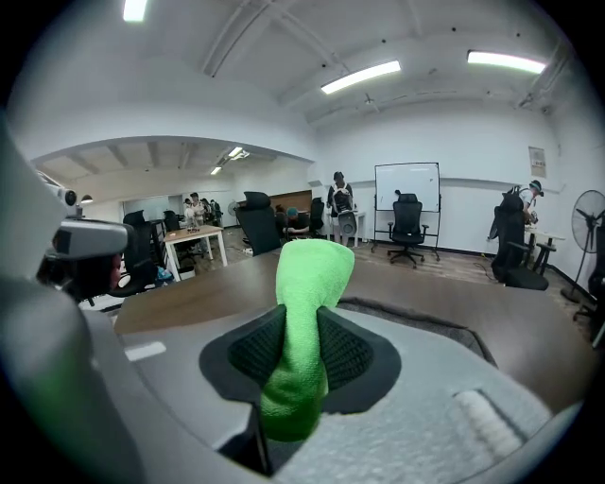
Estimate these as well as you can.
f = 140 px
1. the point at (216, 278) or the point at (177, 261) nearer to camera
Should be the point at (216, 278).
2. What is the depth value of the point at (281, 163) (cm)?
About 445 cm.
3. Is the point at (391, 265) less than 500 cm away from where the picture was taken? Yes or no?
yes
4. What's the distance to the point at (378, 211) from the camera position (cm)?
Somewhere near 283 cm.
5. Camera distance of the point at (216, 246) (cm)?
Looks like 369 cm.
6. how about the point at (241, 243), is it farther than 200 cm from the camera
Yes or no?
yes
